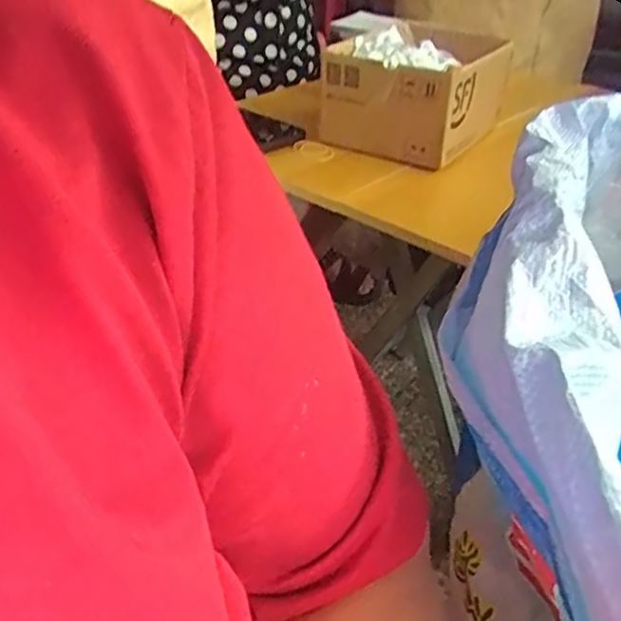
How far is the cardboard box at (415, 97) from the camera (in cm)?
69.0
